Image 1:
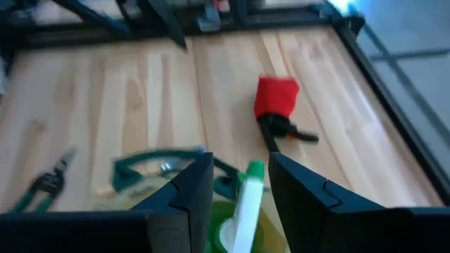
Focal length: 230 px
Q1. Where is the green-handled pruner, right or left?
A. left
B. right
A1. A

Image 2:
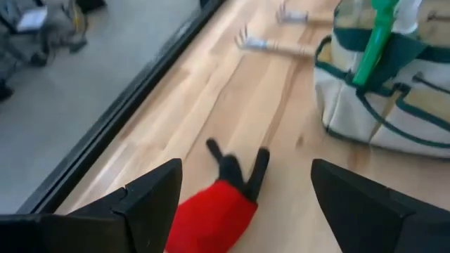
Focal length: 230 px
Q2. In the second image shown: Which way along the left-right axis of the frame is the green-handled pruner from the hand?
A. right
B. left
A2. A

